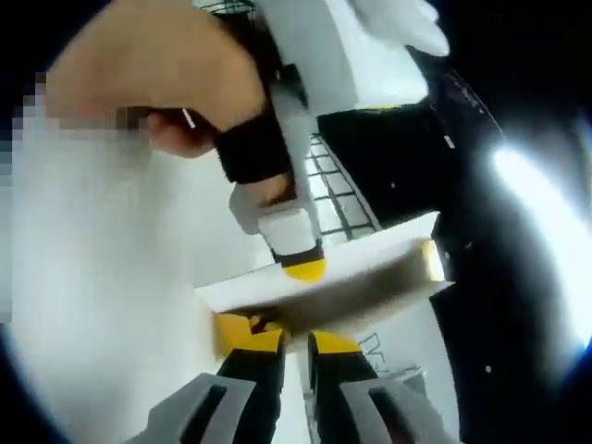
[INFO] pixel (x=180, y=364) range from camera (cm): 9
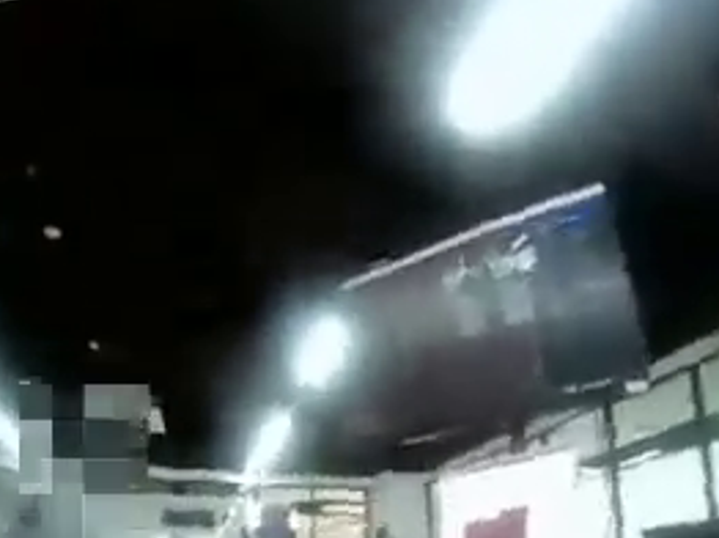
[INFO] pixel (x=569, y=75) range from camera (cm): 218
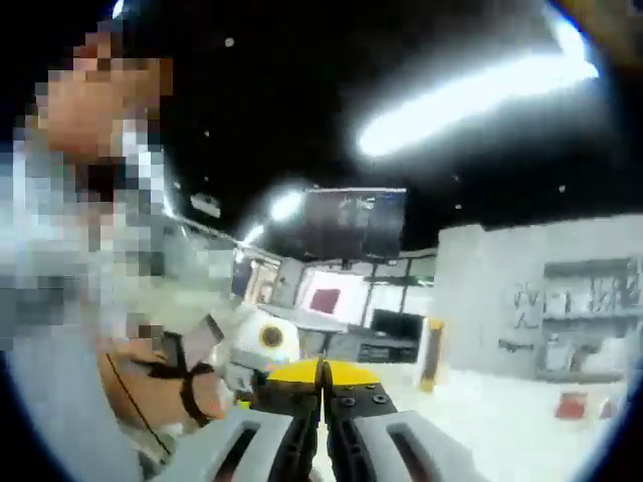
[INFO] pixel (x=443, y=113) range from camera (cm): 119
